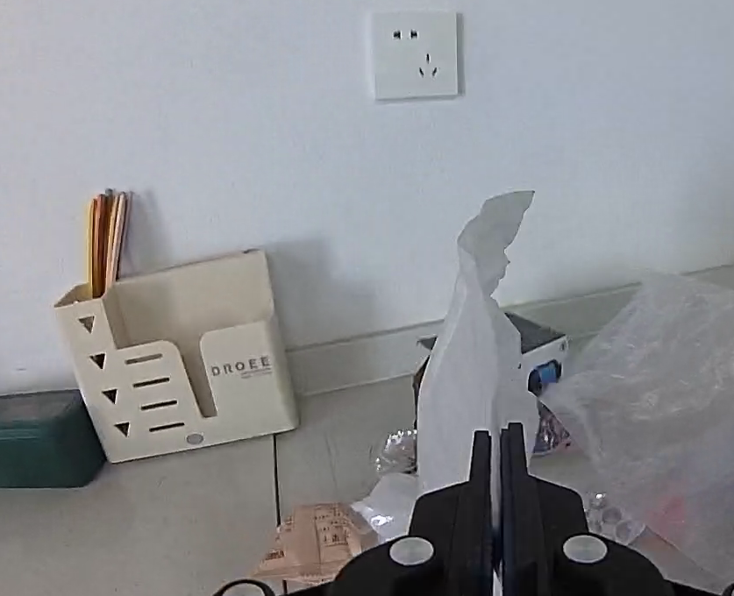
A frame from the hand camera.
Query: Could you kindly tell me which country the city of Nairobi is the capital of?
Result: Kenya
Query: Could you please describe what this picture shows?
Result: A black gripper holds a piece of white tissue or thin paper in front of a pale wall, with a cream organiser holding pencils, a dark green container and some clear plastic packaging nearby.
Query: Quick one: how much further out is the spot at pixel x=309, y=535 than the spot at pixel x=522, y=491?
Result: 22.7 cm
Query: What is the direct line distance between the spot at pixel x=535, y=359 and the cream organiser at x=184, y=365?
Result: 31.6 cm
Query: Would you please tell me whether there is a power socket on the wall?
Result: Yes, there is a white power socket on the wall.
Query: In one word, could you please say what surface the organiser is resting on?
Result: Floor
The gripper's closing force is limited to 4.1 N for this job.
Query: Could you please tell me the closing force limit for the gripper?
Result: 4.1 N
